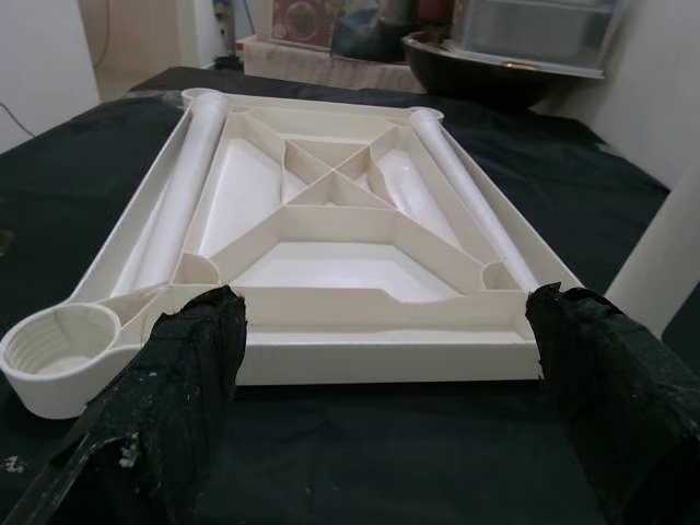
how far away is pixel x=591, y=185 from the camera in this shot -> 54.1 centimetres.
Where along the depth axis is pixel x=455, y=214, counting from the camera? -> 39.0 centimetres.
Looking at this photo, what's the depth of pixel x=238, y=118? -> 51.7 centimetres.
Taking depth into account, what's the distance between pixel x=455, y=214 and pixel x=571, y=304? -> 30.9 centimetres.
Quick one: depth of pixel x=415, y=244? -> 35.0 centimetres.
